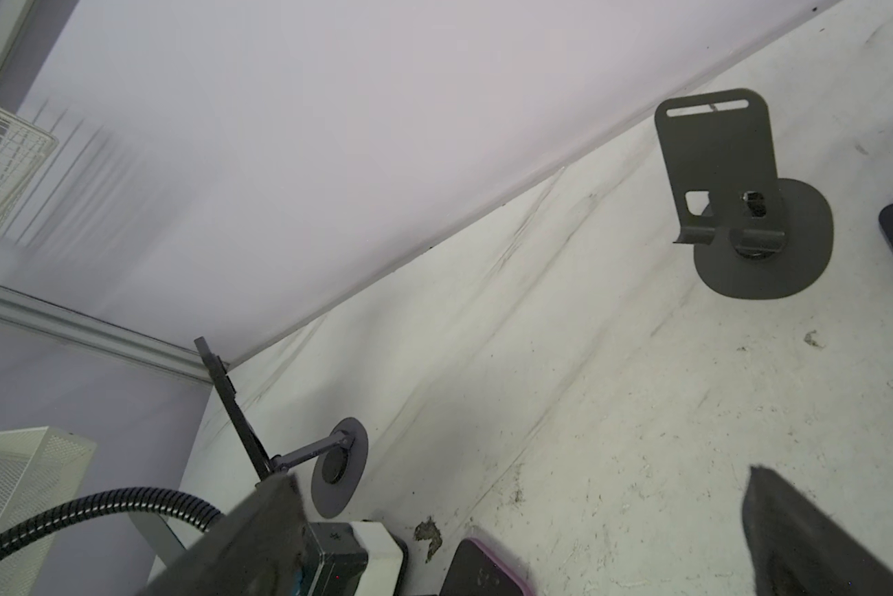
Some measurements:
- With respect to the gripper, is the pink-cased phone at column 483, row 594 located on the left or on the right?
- Left.
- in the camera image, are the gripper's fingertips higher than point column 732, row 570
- Yes.
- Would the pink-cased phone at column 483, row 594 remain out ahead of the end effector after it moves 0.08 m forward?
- Yes.
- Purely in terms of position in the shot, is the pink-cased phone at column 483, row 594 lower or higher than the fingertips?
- Lower.
